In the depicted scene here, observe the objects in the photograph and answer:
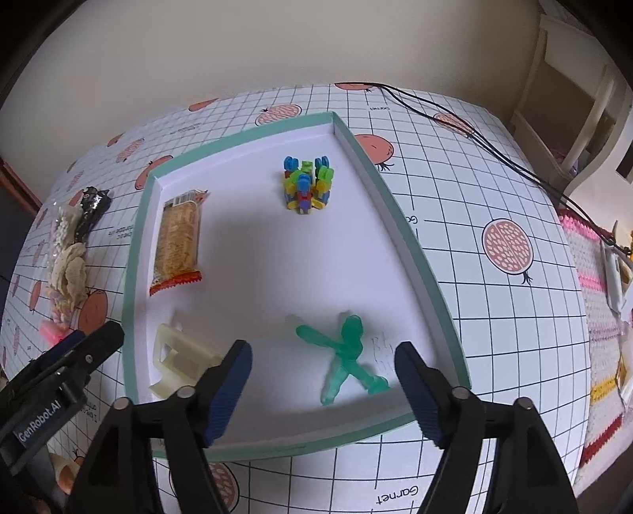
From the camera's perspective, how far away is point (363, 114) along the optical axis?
0.273 meters

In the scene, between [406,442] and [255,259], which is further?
[255,259]

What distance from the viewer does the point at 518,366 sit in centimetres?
13.8

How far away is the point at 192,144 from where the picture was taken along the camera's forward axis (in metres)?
0.280

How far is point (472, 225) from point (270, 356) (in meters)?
0.206

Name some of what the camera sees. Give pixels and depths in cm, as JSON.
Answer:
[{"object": "snack bar", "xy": [178, 241], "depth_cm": 17.2}, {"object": "tray", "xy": [412, 253], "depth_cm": 16.1}]

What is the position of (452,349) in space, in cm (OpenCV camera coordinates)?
(8.1, 4.4, 13.1)

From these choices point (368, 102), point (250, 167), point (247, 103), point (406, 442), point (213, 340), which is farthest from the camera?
point (247, 103)

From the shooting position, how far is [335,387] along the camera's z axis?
144 mm

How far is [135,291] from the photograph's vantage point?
0.167 metres

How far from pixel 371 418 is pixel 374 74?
501mm

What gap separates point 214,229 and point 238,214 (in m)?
0.026

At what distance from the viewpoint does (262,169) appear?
0.755ft

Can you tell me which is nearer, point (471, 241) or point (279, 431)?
point (279, 431)

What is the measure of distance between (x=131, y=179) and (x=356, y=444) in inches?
17.16

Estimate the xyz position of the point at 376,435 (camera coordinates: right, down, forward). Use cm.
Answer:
(3.0, 8.4, 10.9)

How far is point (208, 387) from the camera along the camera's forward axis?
7.3 cm

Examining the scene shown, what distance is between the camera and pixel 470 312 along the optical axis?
0.527 feet
